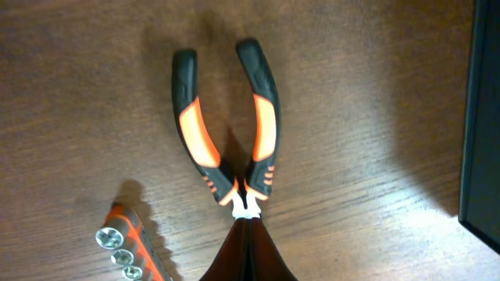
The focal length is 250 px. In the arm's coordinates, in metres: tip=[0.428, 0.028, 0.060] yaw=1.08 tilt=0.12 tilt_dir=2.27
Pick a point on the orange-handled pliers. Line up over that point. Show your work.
Orange-handled pliers: at (211, 164)
Where the gripper would land: (244, 157)
Error right in the picture ≈ -0.018 m
Error up in the picture ≈ 0.003 m
Picture right, in the arm's axes = (cos(yaw), sin(yaw)) = (cos(1.08), sin(1.08)) = (0.471, 0.882)
Picture up, in the arm's axes = (-sin(yaw), cos(yaw)) = (-0.882, 0.471)
Move = error right * picture right + error up * picture up = -0.018 * (0.471, 0.882) + 0.003 * (-0.882, 0.471) = (-0.011, -0.014) m
Target = tip + move = (0.428, 0.028) + (-0.011, -0.014) = (0.417, 0.014) m
Length of the move = sqrt((-0.011)^2 + (-0.014)^2) = 0.018 m
Lined up before the move (within 0.02 m)? 0.018 < 0.02, so yes
